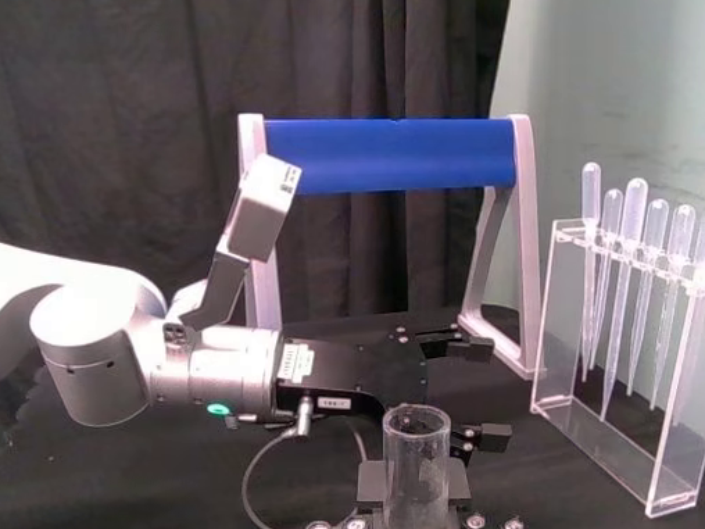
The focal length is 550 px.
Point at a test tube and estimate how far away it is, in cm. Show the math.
Position in the image: (411, 481)
Endpoints: (387, 496), (447, 496)
Apparent span = 447 − 387 = 60 px
Real span ≈ 1.6 cm
Depth = focal length × real span ÷ apparent span = 550 × 1.6 ÷ 60 = 14.7 cm
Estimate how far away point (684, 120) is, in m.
0.801
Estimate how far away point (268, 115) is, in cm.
107.8
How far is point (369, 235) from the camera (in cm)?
102.3
